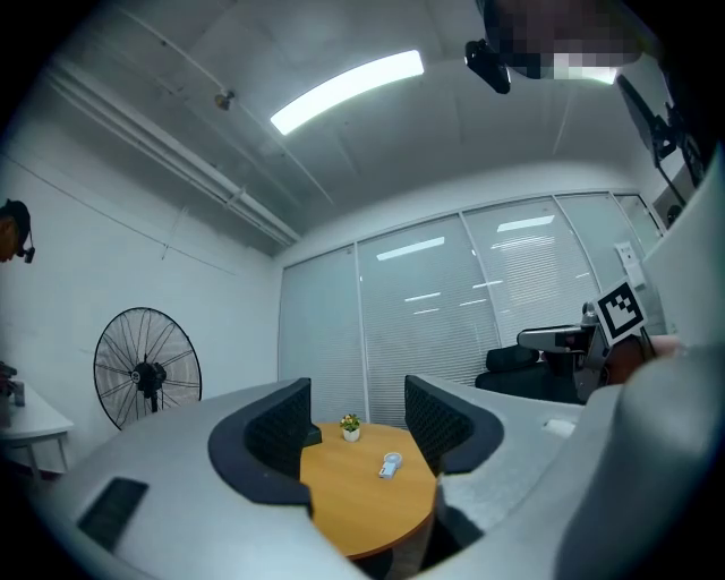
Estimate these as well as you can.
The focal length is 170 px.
Operator: Of the spot at pixel (496, 312) and the spot at pixel (377, 314), is the latter farther from the camera?
Robot: yes
Operator: Which is nearest the camera out of the spot at pixel (374, 237) and the spot at pixel (497, 291)?
Robot: spot at pixel (497, 291)
Operator: Next, the distance between the spot at pixel (359, 182) and the spot at pixel (497, 291). In centimetres, please. Number only.
Robot: 212
Operator: How much distance separates the camera from the spot at pixel (298, 178)? In centimetres, please. Number only.
Robot: 220
Operator: What's the length of the vector from the spot at pixel (342, 239) to the spot at pixel (377, 314)? In centimetres, please. Number only.
Robot: 98
